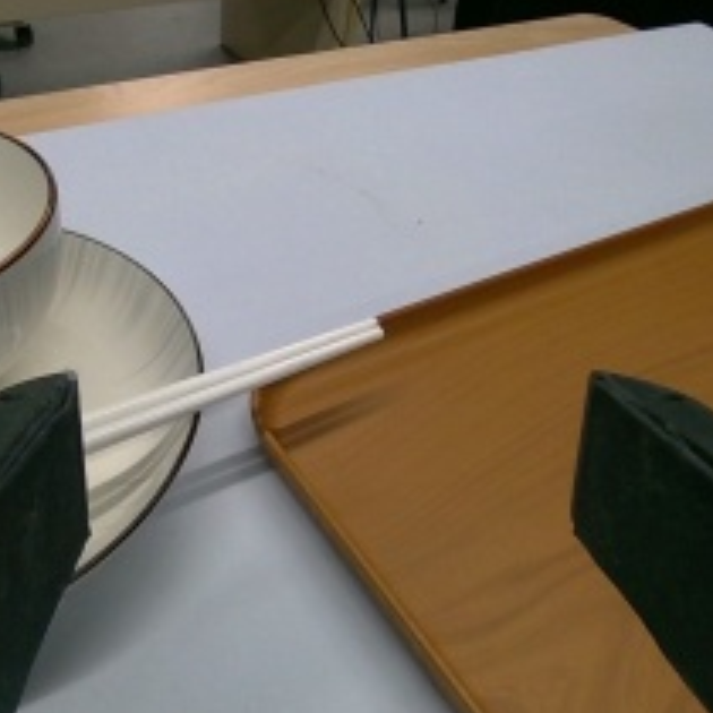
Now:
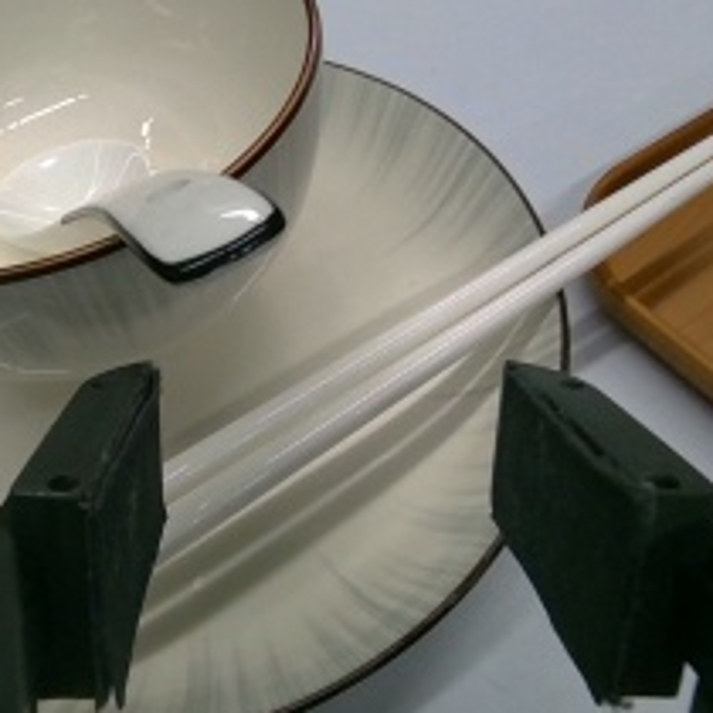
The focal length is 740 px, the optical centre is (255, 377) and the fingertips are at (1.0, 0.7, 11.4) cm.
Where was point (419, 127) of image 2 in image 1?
[153, 298]
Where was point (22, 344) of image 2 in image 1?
out of view
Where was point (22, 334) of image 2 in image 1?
out of view
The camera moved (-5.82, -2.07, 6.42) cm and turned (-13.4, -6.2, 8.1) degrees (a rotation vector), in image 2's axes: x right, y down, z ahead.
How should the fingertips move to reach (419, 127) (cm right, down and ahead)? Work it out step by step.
In image 1: (153, 298)
Lens distortion: small
With the camera's turn undone = (153, 298) rotated by (13.4, 6.2, -8.1) degrees = (207, 128)
Parallax in x = 207 − 419 = -212 px
Pixels from centre = 207 − 255 = -48 px
Depth = (focal length × move right − pixels from centre × move ahead) ÷ parallax = (740 × (-5.82) − (-48) × 6.42) ÷ (-212) = (-4306.8 − (-308.16)) ÷ (-212) = -3998.64 ÷ (-212) = 18.9 cm
Right of the camera = (x − centre x) × depth ÷ focal length = (419 − 255) × 18.9 ÷ 740 = 4.2 cm
Down from the camera = (y − centre y) × depth ÷ focal length = (127 − 377) × 18.9 ÷ 740 = -6.4 cm
Offset = (right, down, depth) − fingertips = (4.2, -6.4, 18.9) − (1.0, 0.7, 11.4) = (3.2, -7.1, 7.5) cm
Is that point where the fingertips would close? no
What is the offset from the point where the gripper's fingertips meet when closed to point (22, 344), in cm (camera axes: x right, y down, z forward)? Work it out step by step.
In image 1: out of view, so can't triangulate
Depth by eye ≈ 12.8 cm
Right of the camera = (x − centre x) × depth ÷ focal length = (22 − 255) × 12.8 ÷ 740 = -4.0 cm
Down from the camera = (y − centre y) × depth ÷ focal length = (344 − 377) × 12.8 ÷ 740 = -0.6 cm
Offset = (right, down, depth) − fingertips = (-4.0, -0.6, 12.8) − (1.0, 0.7, 11.4) = (-5.0, -1.3, 1.4) cm
Is that point where the fingertips would close? no
